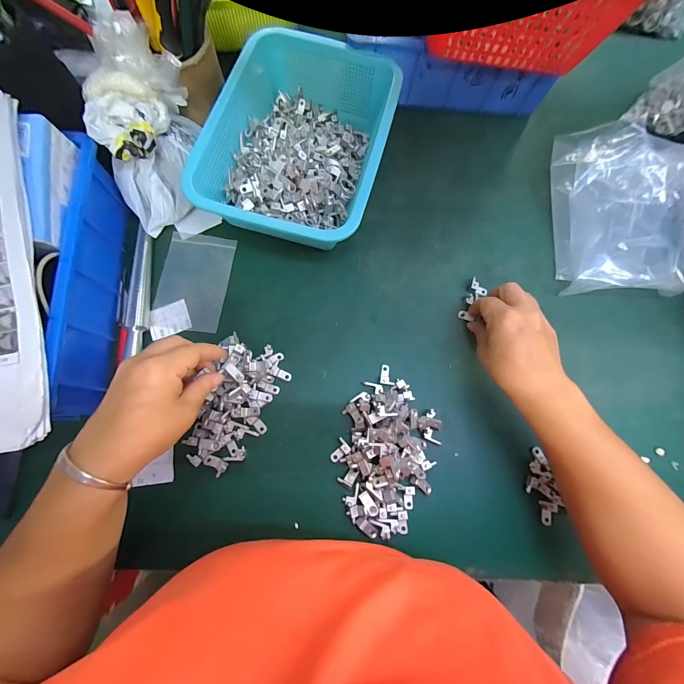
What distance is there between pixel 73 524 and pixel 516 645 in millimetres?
292

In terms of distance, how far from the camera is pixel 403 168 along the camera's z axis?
414mm

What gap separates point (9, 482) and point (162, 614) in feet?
0.824

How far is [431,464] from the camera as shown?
0.316 meters

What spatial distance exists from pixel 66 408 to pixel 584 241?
1.978ft

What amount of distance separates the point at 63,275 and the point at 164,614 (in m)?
0.279

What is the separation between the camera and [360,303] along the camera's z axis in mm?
367

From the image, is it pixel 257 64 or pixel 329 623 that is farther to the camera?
pixel 257 64

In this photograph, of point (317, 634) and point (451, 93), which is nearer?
point (317, 634)

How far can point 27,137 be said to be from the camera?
26.3 cm

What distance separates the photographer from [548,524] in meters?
0.314

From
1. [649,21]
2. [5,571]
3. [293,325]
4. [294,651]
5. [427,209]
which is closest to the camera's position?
[294,651]

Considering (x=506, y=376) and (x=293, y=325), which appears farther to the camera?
(x=293, y=325)

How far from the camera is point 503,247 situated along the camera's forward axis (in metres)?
0.398

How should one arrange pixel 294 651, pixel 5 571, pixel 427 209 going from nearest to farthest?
pixel 294 651 → pixel 5 571 → pixel 427 209

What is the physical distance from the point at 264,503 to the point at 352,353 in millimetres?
183

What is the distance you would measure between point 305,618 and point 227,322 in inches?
11.04

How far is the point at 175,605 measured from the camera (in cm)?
17.1

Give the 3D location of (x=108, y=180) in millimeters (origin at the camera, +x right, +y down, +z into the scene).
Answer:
(-258, -178, 335)

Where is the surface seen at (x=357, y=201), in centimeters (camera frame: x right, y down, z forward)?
(1.7, -14.9, 32.1)

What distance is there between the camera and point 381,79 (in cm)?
37.9

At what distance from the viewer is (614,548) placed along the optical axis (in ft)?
0.742

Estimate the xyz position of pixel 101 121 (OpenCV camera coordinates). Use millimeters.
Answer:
(-240, -221, 303)
